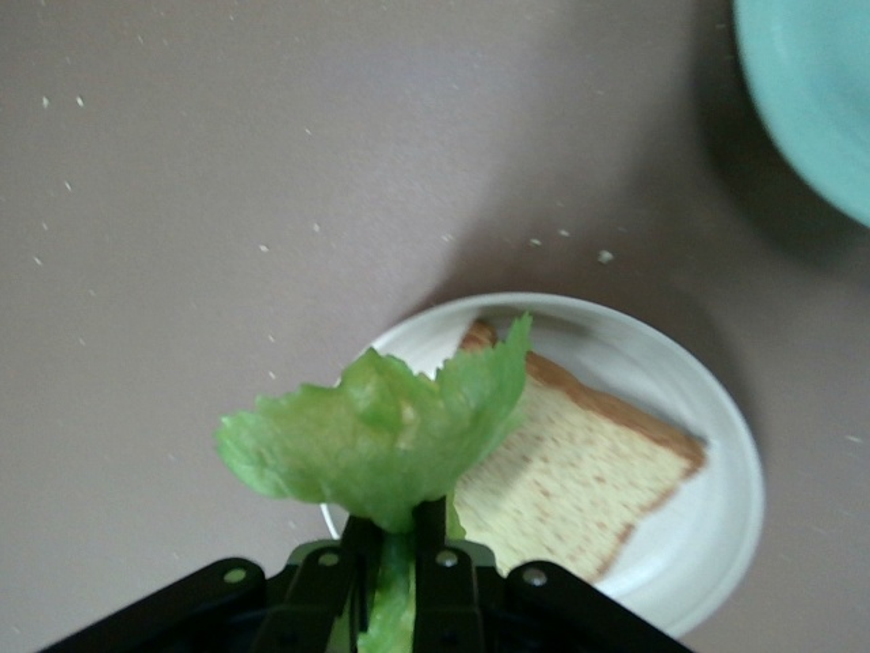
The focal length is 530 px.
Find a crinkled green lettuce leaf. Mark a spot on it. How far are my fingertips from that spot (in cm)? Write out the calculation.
Where the fingertips would meet: pixel (403, 520), depth ~ 16.4 cm
Crinkled green lettuce leaf: pixel (382, 442), depth ~ 14.2 cm
Forward = object depth - fingertip depth = 14.2 - 16.4 = -2.2 cm
Right of the fingertips ~ -0.4 cm
Down from the fingertips ~ -2.9 cm
Distance = sqrt(forward**2 + right**2 + down**2) = sqrt((-2.2)**2 + (-0.4)**2 + (-2.9)**2) = 3.7 cm
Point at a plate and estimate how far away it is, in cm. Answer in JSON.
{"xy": [687, 557], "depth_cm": 24.8}
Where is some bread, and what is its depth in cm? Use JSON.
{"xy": [566, 489], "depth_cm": 23.9}
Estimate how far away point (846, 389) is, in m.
0.219
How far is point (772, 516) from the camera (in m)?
0.245
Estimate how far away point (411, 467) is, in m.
0.142
